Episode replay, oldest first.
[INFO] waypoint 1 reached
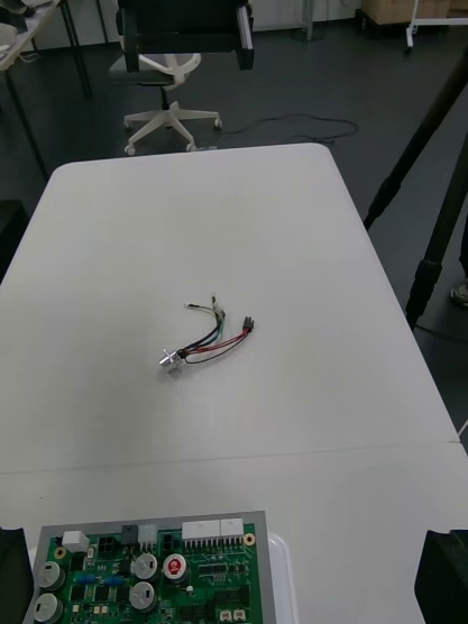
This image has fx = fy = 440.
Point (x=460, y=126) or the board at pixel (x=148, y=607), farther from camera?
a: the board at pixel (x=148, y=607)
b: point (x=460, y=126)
b

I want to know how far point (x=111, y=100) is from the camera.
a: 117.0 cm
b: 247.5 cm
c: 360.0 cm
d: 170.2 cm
c

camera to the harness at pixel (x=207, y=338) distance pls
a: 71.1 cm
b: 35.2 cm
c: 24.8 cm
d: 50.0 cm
a

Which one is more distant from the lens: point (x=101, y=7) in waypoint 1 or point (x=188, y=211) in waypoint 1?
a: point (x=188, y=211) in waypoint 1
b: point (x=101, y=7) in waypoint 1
b

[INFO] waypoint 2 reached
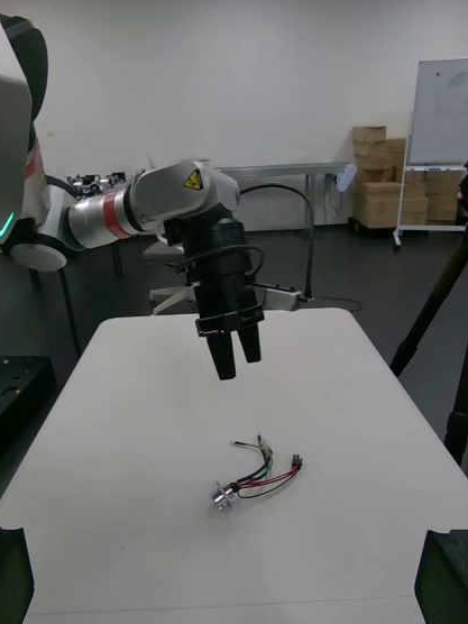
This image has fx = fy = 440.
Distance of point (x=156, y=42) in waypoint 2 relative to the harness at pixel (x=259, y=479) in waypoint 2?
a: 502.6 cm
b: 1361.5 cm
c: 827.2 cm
a

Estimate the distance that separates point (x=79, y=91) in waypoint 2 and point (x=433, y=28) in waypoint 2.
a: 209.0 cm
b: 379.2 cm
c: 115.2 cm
b

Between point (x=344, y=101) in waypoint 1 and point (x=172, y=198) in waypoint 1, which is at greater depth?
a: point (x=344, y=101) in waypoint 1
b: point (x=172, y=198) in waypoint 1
a

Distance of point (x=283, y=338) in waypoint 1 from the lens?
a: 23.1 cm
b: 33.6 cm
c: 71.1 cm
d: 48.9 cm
c

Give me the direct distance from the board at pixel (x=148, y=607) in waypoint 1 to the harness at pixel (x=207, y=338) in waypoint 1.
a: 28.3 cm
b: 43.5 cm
b

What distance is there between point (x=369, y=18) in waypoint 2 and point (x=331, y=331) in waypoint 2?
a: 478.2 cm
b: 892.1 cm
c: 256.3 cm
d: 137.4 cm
a

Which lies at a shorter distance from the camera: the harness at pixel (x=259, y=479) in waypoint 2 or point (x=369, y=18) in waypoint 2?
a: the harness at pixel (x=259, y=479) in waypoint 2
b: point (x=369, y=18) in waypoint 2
a

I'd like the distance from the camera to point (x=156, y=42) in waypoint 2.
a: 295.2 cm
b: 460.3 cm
b

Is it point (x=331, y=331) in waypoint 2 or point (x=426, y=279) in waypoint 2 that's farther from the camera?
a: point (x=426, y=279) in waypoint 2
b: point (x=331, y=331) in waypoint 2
a

